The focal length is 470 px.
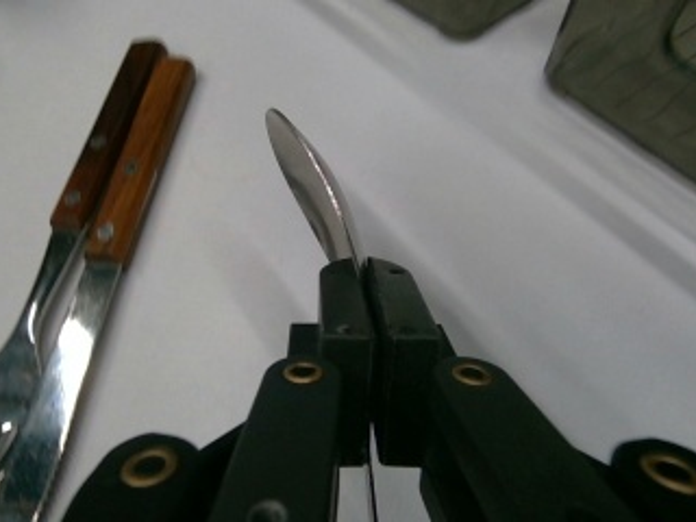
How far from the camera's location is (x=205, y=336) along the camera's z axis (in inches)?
5.42

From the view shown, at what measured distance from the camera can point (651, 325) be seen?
129 mm

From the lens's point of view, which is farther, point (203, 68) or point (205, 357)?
point (203, 68)

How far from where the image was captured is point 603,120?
16.7cm

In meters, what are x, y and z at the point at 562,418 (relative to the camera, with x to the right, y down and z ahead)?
(0.052, 0.039, 0.119)

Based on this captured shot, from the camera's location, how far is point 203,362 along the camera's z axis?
134mm

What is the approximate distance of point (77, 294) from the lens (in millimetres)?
145

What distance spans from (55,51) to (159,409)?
7.61 inches

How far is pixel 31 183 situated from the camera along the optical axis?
176 millimetres

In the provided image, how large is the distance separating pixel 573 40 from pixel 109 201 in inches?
6.43

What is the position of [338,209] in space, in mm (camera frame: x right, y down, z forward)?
(-2, -11, 104)

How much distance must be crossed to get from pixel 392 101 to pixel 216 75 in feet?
0.254

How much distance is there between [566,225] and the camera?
0.483 ft

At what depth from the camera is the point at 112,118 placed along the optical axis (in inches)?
6.92

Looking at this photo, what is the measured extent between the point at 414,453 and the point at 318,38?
18.2 cm

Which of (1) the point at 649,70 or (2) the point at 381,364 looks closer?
(2) the point at 381,364

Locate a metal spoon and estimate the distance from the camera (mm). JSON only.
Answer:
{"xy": [314, 185], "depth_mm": 109}
